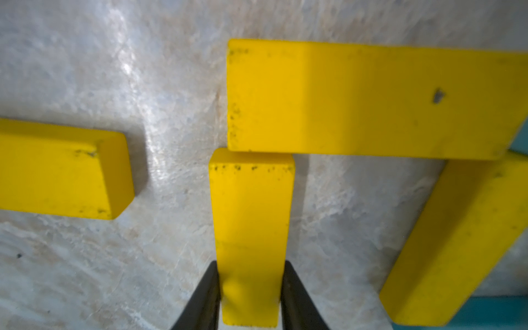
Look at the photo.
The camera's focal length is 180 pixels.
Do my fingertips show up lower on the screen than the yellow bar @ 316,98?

Yes.

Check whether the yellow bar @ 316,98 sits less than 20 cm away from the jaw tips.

Yes.

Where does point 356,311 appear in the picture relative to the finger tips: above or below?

Below.

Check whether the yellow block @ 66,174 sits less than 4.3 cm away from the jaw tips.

No.

